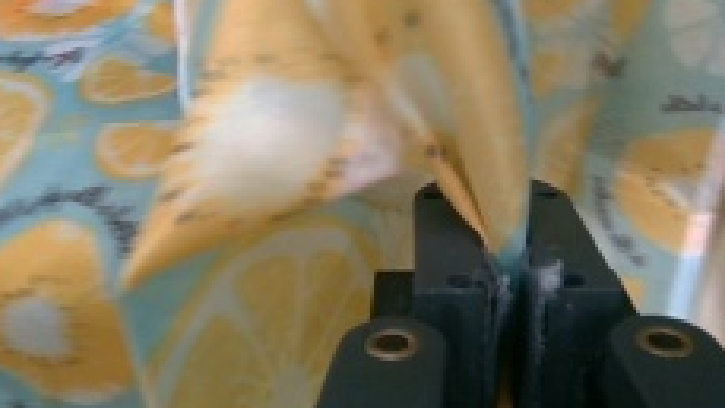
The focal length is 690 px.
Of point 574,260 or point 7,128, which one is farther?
point 7,128

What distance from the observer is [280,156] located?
132 mm

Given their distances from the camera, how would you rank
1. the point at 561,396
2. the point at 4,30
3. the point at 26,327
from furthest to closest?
the point at 4,30
the point at 26,327
the point at 561,396

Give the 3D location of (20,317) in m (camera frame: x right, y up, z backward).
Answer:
(-0.099, -0.033, -0.212)

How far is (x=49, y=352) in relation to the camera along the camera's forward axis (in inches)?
8.36

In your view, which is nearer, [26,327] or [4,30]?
[26,327]

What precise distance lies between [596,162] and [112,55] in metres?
0.177

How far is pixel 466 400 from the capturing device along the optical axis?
8.0 cm

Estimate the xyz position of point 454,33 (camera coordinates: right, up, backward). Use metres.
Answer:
(0.012, 0.022, -0.089)

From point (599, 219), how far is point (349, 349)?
0.578 feet

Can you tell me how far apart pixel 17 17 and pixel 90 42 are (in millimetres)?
32

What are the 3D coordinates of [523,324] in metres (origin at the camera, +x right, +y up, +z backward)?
(0.020, -0.015, -0.085)

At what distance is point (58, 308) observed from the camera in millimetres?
211

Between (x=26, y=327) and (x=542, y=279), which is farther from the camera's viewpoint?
(x=26, y=327)

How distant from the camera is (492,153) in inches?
3.60

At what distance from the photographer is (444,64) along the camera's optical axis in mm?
91

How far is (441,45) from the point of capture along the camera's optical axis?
0.296 ft

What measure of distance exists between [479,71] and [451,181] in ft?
0.052

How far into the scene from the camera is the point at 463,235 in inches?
3.65

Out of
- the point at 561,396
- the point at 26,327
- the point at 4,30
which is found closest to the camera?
the point at 561,396

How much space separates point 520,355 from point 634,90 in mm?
171

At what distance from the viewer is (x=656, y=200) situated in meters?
0.228
